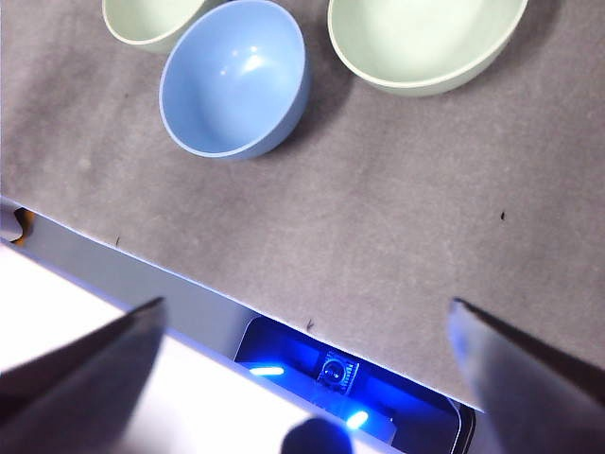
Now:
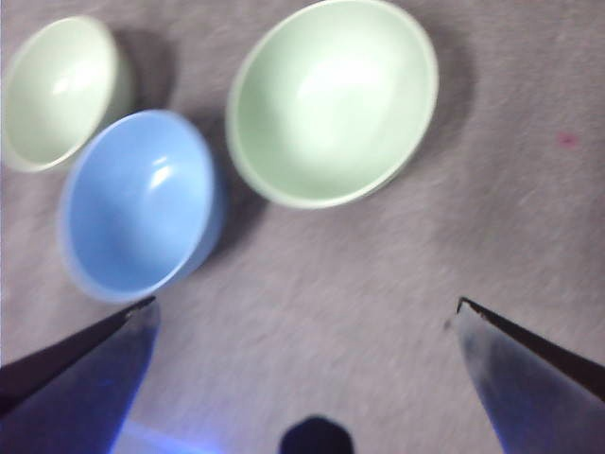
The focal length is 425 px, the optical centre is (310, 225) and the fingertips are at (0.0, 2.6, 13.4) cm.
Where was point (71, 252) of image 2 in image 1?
[166, 117]
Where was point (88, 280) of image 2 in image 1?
[179, 141]
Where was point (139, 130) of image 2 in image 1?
[239, 15]
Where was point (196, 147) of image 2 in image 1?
[291, 33]
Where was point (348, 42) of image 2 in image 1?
out of view
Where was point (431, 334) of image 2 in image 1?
[486, 222]
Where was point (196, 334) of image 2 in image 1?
[263, 209]
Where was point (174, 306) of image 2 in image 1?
[243, 185]
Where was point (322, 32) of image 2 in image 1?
out of view
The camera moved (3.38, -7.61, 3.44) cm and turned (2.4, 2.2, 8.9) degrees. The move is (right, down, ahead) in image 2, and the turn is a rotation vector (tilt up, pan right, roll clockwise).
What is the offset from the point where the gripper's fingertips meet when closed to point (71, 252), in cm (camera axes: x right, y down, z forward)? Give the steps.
Same point in image 1: (166, 117)
Lens distortion: small
Without the rotation = (166, 117) rotated by (-2.4, -2.2, -8.9) degrees = (135, 159)
Disparity in y = 159 - 252 = -93 px
Pixels from centre = 159 - 225 = -66 px
Depth = (focal length · move down - pixels from centre · move ahead) / disparity = (425 · (-7.61) - (-66) · 3.44) / (-93) = (-3234.25 - (-227.04)) / (-93) = -3007.21 / (-93) = 32.3 cm
Right of the camera ≈ -18.0 cm
Down from the camera ≈ 2.0 cm
Offset = (right, down, depth) - fingertips = (-18.0, 2.0, 32.3) - (0.0, 2.6, 13.4) = (-18.0, -0.6, 18.9) cm
Between the fingers? no
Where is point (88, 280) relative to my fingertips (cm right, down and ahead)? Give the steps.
Same point in image 1: (179, 141)
Lens distortion: small
Without the rotation = (179, 141) rotated by (-2.4, -2.2, -8.9) degrees = (152, 181)
Disparity in y = 181 - 280 = -99 px
Pixels from centre = 181 - 225 = -44 px
Depth = (focal length · move down - pixels from centre · move ahead) / disparity = (425 · (-7.61) - (-44) · 3.44) / (-99) = (-3234.25 - (-151.36)) / (-99) = -3082.89 / (-99) = 31.1 cm
Right of the camera = (x - centre x) · depth / focal length = (88 - 310) · 31.1 / 425 = -16.2 cm
Down from the camera = (y - centre y) · depth / focal length = (280 - 225) · 31.1 / 425 = 4.0 cm
Offset = (right, down, depth) - fingertips = (-16.2, 4.0, 31.1) - (0.0, 2.6, 13.4) = (-16.2, 1.4, 17.7) cm
Between the fingers? no
